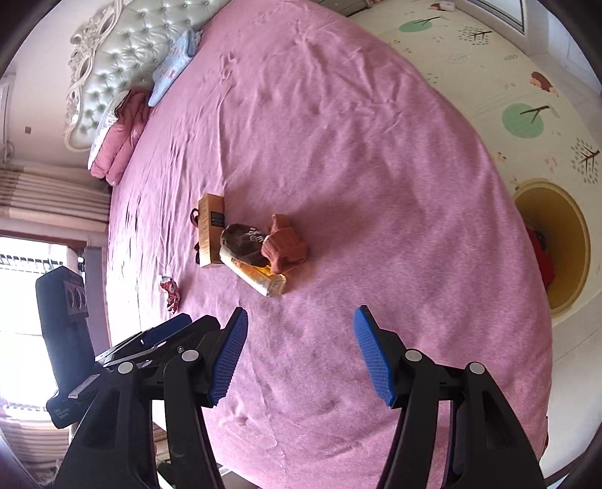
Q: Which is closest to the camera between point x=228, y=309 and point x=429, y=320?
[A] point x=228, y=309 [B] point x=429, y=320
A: B
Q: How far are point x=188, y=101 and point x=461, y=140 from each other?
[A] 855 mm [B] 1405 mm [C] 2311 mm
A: A
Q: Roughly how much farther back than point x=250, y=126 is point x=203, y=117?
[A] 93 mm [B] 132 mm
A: B
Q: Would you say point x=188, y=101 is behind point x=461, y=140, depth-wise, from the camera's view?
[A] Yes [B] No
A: A
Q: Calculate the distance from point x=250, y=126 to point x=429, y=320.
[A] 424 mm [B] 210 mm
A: A
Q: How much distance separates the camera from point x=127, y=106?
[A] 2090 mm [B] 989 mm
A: B
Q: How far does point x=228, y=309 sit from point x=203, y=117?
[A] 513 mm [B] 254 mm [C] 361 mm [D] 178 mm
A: A
